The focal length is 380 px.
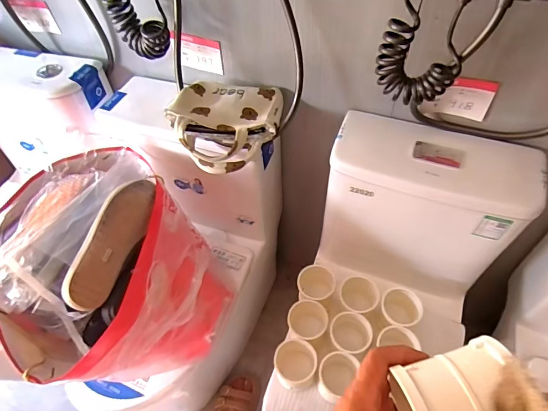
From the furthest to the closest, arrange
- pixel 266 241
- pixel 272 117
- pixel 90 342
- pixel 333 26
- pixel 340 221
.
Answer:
pixel 266 241
pixel 340 221
pixel 272 117
pixel 333 26
pixel 90 342

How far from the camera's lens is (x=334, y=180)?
795 mm

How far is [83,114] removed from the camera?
973 mm

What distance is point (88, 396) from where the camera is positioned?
80.2cm

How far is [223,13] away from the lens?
748mm

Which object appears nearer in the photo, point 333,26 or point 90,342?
point 90,342

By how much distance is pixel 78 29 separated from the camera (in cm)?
94.1

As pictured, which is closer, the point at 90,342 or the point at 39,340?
the point at 90,342

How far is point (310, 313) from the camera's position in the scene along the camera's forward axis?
81.6 centimetres

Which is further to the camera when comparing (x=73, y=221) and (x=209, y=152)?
(x=209, y=152)

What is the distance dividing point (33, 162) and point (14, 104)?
20.5cm

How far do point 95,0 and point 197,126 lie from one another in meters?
0.400

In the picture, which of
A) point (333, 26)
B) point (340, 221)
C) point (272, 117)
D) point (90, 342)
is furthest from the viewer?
point (340, 221)

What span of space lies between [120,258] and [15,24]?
0.695 metres

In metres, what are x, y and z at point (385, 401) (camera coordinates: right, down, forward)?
(0.096, 0.168, 0.326)

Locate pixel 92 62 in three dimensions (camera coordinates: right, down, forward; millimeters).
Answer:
(-451, -355, 947)

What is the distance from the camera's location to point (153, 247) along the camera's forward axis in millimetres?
686

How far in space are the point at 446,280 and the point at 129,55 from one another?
3.155 feet

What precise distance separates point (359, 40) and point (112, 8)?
481mm

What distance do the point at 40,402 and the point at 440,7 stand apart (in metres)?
1.619

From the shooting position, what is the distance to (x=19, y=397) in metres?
1.309

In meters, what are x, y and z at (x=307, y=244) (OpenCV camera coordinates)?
(0.113, 0.133, 1.300)

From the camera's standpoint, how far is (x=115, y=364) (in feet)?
2.132
